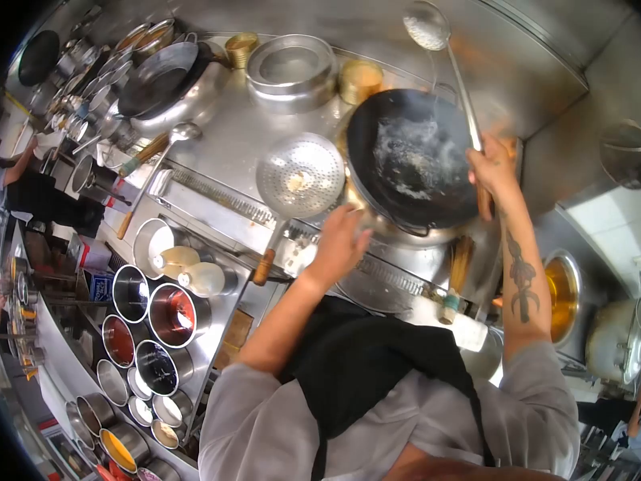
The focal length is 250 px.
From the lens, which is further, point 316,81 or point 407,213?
point 316,81

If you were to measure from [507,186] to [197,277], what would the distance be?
0.62 meters

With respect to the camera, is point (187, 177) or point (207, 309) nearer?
point (207, 309)

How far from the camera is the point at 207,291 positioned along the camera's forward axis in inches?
21.57

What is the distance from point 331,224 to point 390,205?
11.31 inches

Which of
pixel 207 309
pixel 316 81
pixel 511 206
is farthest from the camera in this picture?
pixel 316 81

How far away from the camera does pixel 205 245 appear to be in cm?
72.9

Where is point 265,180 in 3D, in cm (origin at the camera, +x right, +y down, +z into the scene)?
(-16.9, -18.2, 72.2)

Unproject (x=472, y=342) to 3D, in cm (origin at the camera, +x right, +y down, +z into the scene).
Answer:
(46.1, 31.4, 60.2)

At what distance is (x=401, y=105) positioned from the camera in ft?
2.14

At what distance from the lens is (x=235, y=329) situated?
90.7cm

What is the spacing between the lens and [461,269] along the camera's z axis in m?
0.66

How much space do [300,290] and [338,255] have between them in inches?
3.54

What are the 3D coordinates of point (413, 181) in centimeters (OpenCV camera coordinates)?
(27.3, -17.6, 67.8)

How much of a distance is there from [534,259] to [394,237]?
507 millimetres

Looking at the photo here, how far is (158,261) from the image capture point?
47.9cm

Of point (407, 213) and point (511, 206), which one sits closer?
point (511, 206)

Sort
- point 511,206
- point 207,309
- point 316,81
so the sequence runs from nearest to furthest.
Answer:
1. point 511,206
2. point 207,309
3. point 316,81

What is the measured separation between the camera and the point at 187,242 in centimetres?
71.4

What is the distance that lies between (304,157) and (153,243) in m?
0.56

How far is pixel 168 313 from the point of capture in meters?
0.64

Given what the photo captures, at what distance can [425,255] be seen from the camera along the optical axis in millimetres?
770

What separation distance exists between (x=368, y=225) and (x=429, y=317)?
0.33m
